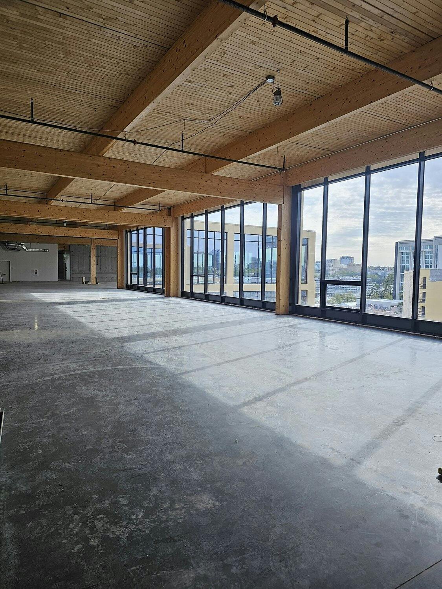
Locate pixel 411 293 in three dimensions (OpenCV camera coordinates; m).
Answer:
(4.18, -0.01, 8.23)

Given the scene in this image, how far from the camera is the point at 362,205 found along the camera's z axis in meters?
9.28

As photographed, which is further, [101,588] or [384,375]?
[384,375]

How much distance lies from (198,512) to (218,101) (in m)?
6.53

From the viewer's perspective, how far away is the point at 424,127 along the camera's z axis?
7465 mm

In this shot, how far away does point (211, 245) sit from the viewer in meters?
15.4

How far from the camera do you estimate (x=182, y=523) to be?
2.04 metres

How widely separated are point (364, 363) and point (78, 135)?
306 inches

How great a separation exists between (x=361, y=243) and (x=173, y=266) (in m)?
9.63

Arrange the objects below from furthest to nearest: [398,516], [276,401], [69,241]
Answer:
[69,241]
[276,401]
[398,516]

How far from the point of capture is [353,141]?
8625mm

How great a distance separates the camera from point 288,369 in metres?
5.24

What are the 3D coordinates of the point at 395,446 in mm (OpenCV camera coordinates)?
(1378, 1206, 2971)

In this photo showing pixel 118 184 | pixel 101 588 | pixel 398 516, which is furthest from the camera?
pixel 118 184

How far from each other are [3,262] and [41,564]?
30.8 metres

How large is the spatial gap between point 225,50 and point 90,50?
1862 millimetres

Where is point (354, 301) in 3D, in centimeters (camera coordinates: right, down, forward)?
(343, 18, 960)

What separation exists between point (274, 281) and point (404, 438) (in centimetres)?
930

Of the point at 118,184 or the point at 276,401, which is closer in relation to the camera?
the point at 276,401

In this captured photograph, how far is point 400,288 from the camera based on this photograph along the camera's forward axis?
27.8ft

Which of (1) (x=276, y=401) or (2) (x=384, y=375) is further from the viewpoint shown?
(2) (x=384, y=375)

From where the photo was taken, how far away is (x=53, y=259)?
30.4 m

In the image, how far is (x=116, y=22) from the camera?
4574mm
